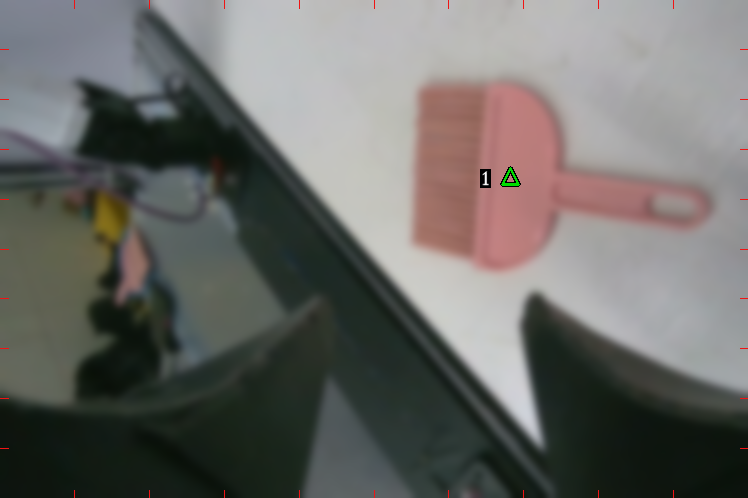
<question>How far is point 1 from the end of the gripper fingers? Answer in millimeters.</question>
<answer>I'd put it at 156 mm.</answer>
